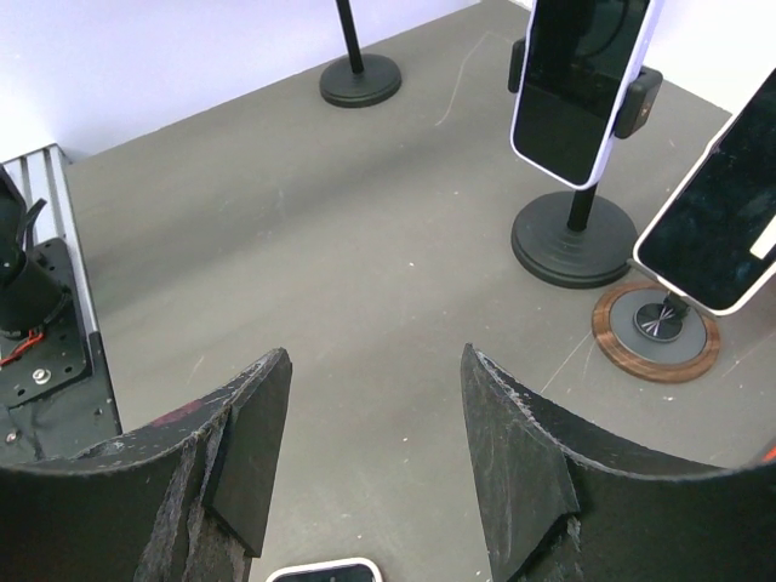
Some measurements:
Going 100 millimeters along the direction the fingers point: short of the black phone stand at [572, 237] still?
yes
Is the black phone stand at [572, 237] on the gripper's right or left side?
right
